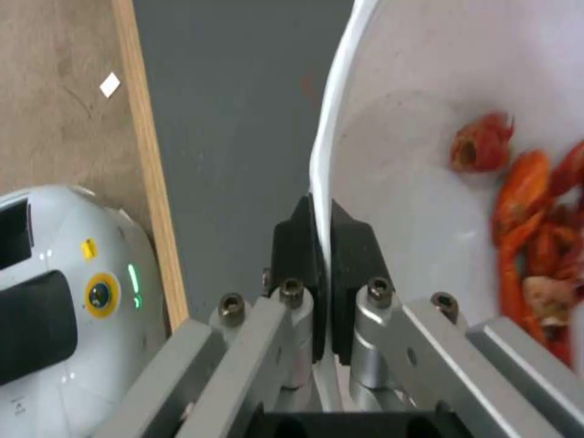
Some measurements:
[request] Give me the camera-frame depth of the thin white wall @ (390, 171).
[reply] It's 19.5 centimetres away.
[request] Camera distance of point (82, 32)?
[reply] I'd estimate 105.1 centimetres.
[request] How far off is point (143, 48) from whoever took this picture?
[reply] Its depth is about 24.6 centimetres.
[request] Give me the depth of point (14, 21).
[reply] Its depth is about 105.3 centimetres.
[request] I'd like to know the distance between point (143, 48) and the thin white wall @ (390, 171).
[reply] Straight line: 21.3 centimetres.
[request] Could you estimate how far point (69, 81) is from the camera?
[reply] Looks like 103.9 centimetres.
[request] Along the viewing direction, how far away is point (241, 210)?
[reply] Its depth is about 23.4 centimetres.
